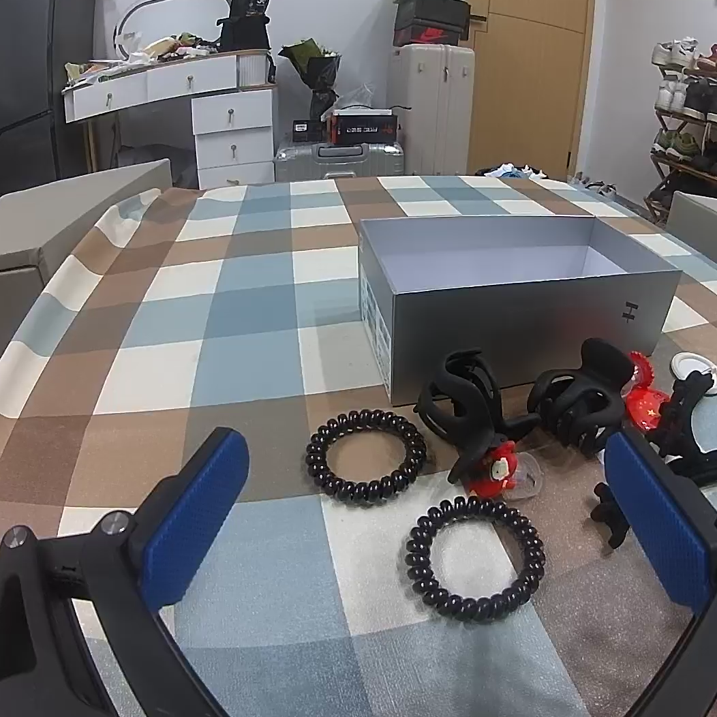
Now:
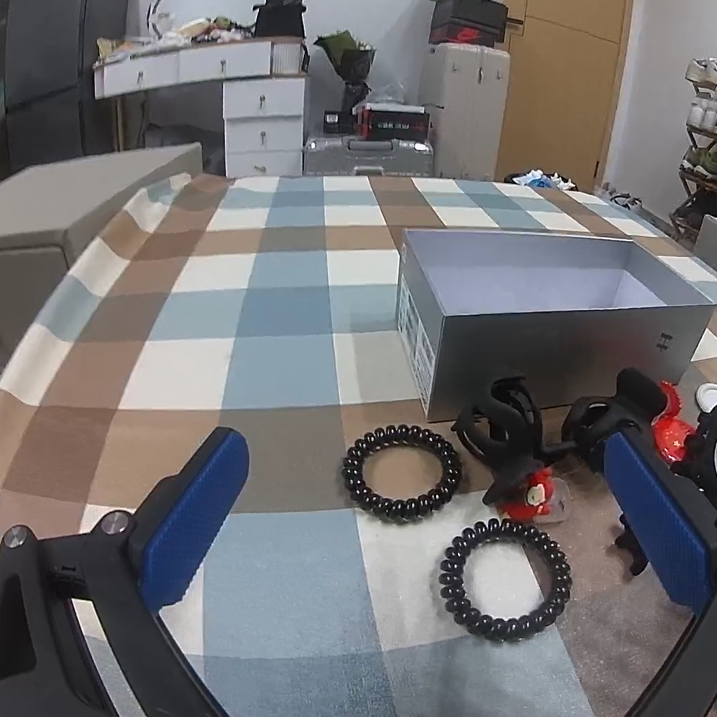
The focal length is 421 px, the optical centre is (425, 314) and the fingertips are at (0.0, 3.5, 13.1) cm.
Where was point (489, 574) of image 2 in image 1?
[458, 553]
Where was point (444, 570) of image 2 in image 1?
[410, 551]
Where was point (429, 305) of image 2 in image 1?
[382, 288]
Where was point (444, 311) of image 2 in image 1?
[395, 290]
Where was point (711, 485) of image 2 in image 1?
[690, 452]
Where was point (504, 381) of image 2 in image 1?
[460, 356]
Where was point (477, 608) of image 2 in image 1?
[446, 589]
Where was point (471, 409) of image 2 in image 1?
[430, 387]
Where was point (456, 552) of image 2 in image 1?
[421, 532]
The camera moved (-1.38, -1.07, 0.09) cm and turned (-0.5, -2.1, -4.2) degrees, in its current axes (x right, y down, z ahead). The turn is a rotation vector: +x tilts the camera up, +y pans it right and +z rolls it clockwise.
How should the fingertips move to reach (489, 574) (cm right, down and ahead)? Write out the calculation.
In image 1: (458, 553)
Lens distortion: too large to triangulate
Depth by eye ≈ 13.9 cm
Right of the camera ≈ 2.5 cm
Down from the camera ≈ 10.1 cm
From the fingertips = (right, down, depth) - fingertips = (2.5, 10.1, 13.9) - (0.0, 3.5, 13.1) = (2.5, 6.6, 0.8) cm
Between the fingers? no
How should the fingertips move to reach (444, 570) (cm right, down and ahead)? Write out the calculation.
In image 1: (410, 551)
Lens distortion: too large to triangulate
Depth by eye ≈ 13.9 cm
Right of the camera ≈ 0.7 cm
Down from the camera ≈ 9.8 cm
From the fingertips = (right, down, depth) - fingertips = (0.7, 9.8, 13.9) - (0.0, 3.5, 13.1) = (0.7, 6.3, 0.8) cm
Between the fingers? no
